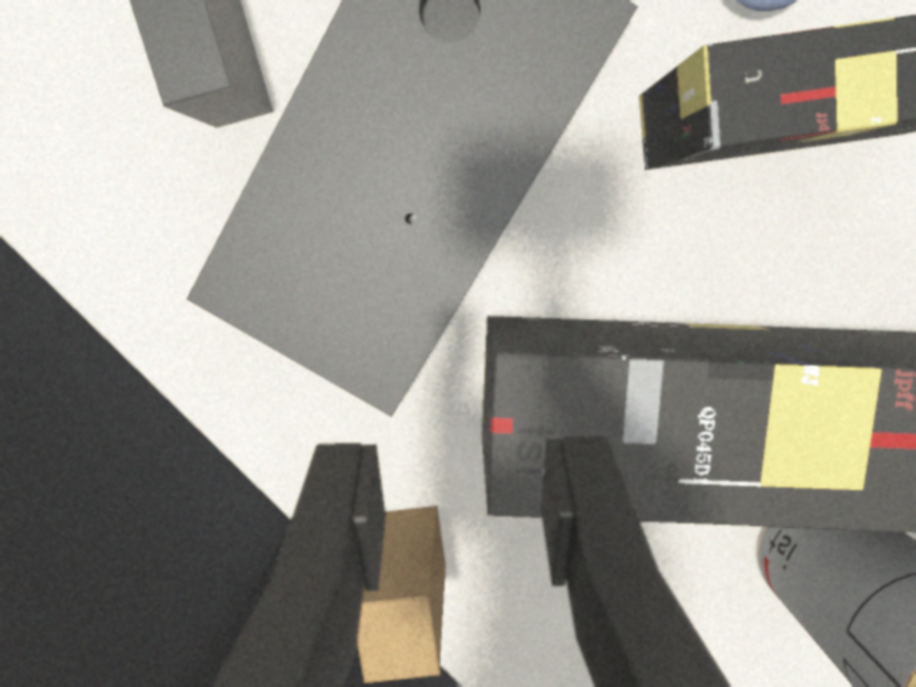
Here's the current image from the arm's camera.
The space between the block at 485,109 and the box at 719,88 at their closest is 23 mm.
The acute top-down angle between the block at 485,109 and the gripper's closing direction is 58°.
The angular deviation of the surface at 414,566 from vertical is 0°.
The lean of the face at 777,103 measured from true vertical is 90°.
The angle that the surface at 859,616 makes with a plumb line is 0°.
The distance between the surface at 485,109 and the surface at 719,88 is 97 mm.
